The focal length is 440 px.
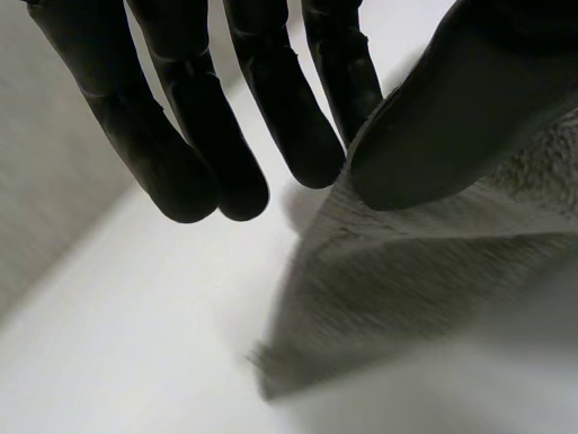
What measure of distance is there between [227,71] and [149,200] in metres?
0.252

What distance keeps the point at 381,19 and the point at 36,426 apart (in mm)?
566

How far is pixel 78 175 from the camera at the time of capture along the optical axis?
0.634 metres

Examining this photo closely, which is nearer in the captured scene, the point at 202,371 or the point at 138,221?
the point at 202,371

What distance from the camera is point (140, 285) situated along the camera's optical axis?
43.8cm

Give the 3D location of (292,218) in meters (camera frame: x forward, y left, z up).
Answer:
(0.357, -0.003, -0.001)

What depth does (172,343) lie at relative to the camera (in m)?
0.333

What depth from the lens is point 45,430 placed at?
0.359 metres

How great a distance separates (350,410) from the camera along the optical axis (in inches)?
8.14

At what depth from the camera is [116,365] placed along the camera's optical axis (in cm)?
36.0

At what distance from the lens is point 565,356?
0.537 ft

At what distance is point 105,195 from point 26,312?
188 millimetres

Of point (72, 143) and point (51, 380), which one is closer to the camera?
point (51, 380)

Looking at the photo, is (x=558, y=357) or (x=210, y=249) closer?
(x=558, y=357)

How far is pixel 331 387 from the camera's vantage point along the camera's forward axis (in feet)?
0.721

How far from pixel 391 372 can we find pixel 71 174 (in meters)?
0.566

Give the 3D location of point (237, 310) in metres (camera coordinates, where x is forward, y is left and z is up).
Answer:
(0.315, 0.036, -0.067)

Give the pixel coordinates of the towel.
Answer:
(479,254)
